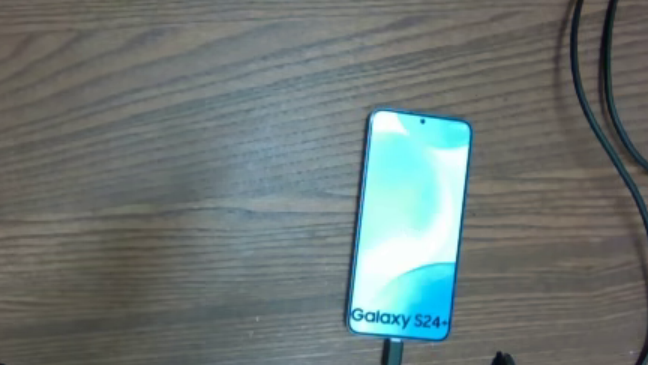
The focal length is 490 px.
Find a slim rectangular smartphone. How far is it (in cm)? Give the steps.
Location: (411, 226)
Endpoints: (396, 336), (421, 114)
Span in the image = √((421 - 396)² + (336 - 114)²) = 223 px
Actual span ≈ 15.6 cm
Distance = focal length · actual span / span in the image = 490 · 15.6 / 223 = 34.3 cm
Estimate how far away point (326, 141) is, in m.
0.342
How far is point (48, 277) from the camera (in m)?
0.325
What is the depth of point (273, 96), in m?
0.338
